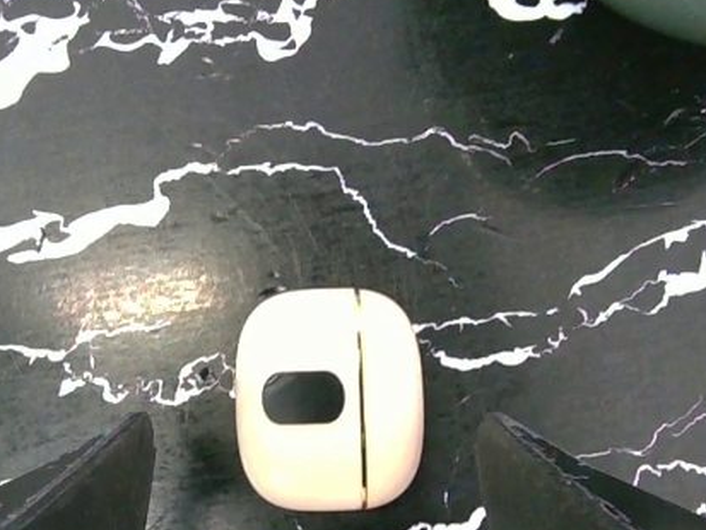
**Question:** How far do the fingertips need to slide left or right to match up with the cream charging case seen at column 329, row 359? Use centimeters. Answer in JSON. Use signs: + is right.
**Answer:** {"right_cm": 0.4}

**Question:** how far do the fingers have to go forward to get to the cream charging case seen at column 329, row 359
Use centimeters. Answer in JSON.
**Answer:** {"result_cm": 1.5}

